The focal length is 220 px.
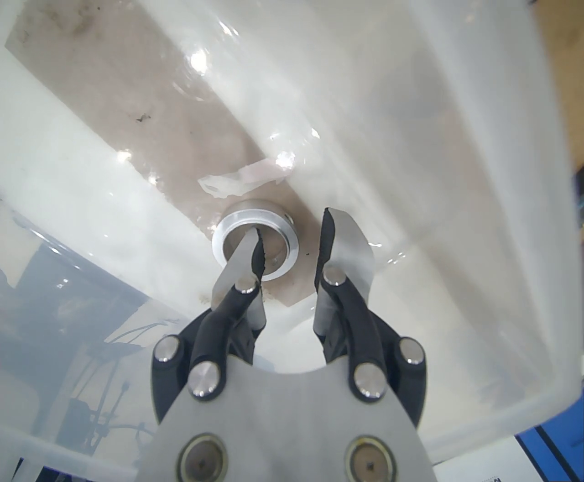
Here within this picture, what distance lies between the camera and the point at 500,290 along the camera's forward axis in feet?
0.57

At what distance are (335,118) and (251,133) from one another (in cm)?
4.1

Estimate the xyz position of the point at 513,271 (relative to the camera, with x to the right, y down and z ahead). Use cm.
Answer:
(17.9, 3.1, 16.4)

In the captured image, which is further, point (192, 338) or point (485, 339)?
point (485, 339)

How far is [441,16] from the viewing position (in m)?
0.08

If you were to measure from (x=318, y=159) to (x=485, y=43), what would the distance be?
9.2 centimetres

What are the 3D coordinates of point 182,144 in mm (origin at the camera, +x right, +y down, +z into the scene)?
(-53, -43, 105)

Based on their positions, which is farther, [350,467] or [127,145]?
[127,145]

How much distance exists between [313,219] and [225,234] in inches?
2.03

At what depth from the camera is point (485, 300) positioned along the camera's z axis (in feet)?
0.59

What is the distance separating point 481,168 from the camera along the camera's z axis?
11.9 centimetres

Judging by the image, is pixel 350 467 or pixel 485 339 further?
pixel 485 339

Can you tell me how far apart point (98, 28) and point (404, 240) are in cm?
18.9

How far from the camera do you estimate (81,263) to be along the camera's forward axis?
0.14 meters

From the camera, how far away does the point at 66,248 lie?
13.2cm

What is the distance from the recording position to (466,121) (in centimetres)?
10.6

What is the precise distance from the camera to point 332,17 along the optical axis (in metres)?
0.08
